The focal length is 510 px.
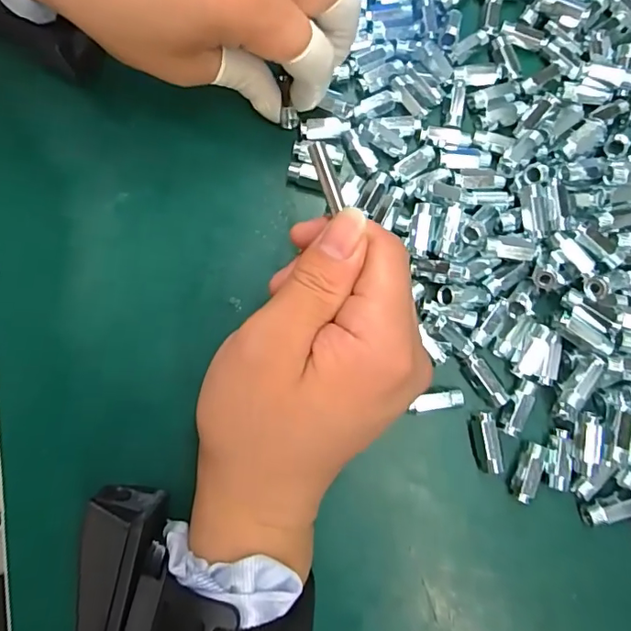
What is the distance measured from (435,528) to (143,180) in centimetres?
22.9

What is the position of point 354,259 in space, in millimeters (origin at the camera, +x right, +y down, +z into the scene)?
(15, -22, 192)

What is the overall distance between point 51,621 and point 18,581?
0.025 meters

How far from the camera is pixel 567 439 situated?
250 mm

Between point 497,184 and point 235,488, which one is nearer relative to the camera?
point 235,488

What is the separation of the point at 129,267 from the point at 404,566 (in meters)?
0.199

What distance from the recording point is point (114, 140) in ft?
0.886

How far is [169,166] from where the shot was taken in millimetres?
269

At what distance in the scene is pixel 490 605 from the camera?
9.97 inches

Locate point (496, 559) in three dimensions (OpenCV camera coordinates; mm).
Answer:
(85, 112, 255)

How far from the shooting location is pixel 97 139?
270mm

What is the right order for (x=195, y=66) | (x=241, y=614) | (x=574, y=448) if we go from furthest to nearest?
(x=574, y=448) → (x=195, y=66) → (x=241, y=614)

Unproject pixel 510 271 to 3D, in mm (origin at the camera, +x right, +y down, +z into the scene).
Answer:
(100, -24, 261)

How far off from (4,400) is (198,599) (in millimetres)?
149

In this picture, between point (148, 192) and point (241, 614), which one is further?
point (148, 192)

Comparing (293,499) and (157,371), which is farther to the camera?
(157,371)

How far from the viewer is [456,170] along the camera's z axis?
0.267 metres

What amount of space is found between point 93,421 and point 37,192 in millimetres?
124

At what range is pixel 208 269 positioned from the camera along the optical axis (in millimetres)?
265

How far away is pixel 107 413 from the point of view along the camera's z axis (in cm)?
25.8

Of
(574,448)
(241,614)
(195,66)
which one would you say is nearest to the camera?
(241,614)

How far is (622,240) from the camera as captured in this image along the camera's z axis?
0.255 meters

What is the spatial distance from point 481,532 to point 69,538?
0.189m
